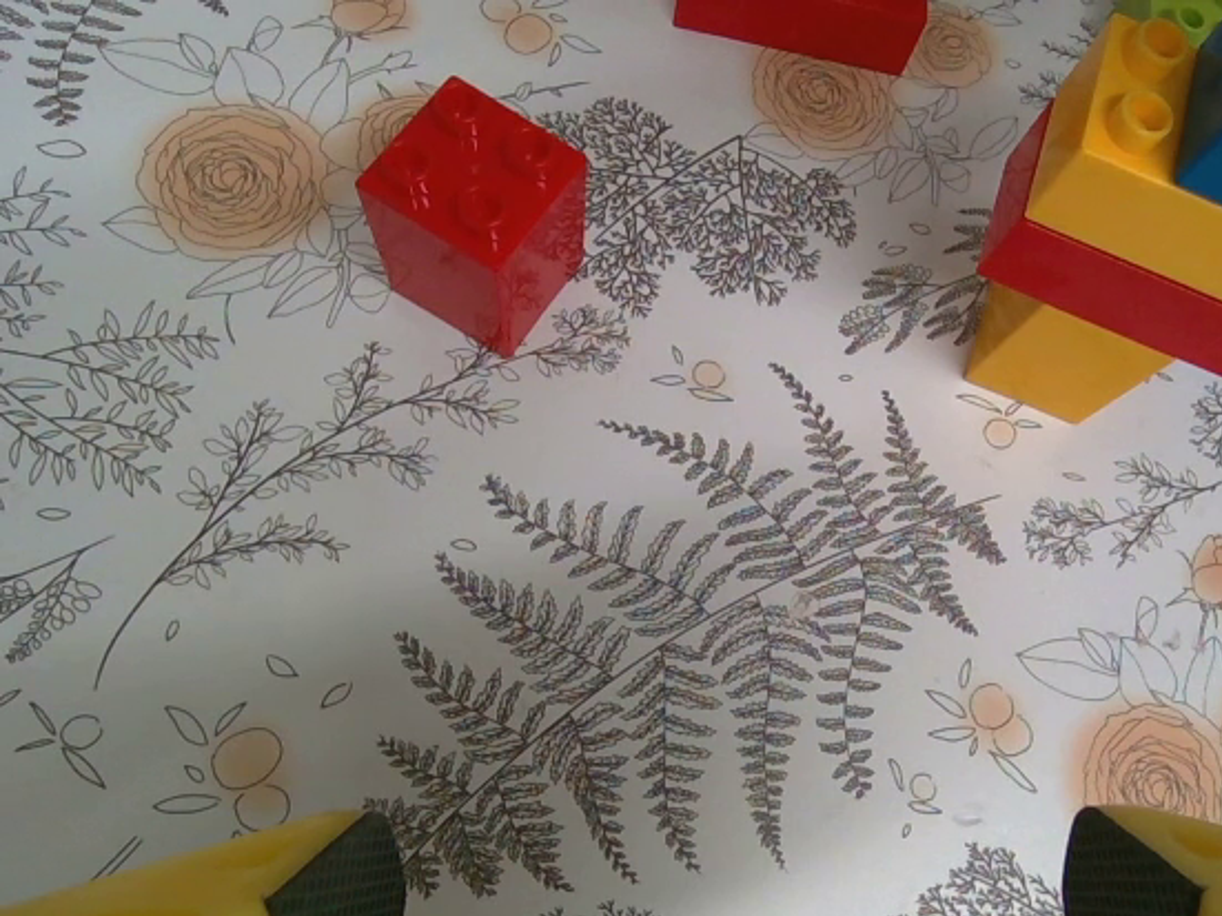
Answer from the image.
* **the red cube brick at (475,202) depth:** 162 mm
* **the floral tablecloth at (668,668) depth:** 185 mm
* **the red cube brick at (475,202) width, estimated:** 50 mm
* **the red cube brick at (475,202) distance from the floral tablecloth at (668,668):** 100 mm
